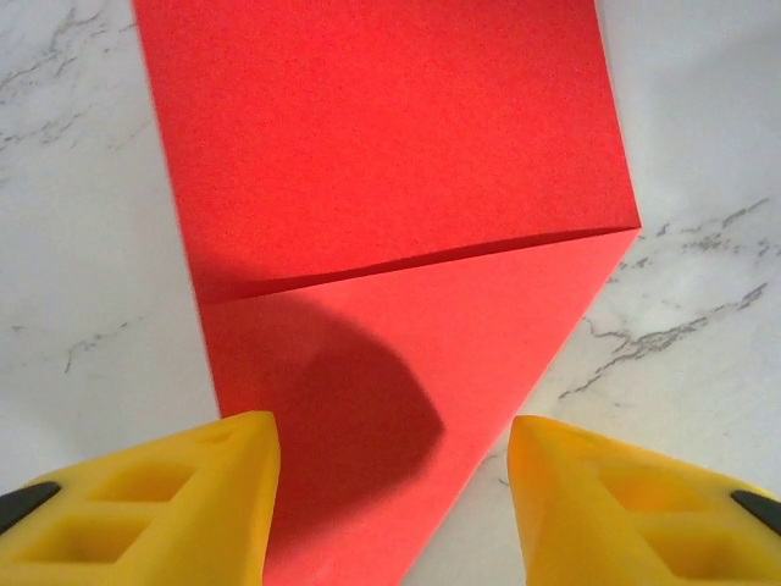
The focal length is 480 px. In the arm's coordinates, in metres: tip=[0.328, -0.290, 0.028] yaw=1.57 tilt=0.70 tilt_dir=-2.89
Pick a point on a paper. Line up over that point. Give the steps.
Paper: at (378, 183)
Going straight down, the gripper lands at: (405, 431)
Error right in the image ≈ -0.007 m
Error up in the image ≈ 0.058 m
Image right, in the arm's axes = (cos(yaw), sin(yaw)) = (cos(1.57), sin(1.57)) = (0.001, 1.000)
Image up, in the arm's axes = (-sin(yaw), cos(yaw)) = (-1.000, 0.001)
Move = error right · image right + error up · image up = -0.007 · (0.001, 1.000) + 0.058 · (-1.000, 0.001) = (-0.058, -0.007) m
New position = tip + move = (0.328, -0.290) + (-0.058, -0.007) = (0.270, -0.297) m
Length of the move = √((-0.058)² + (-0.007)²) = 0.058 m
Lined up before moving (within 0.02 m)? 0.058 ≥ 0.02, so no
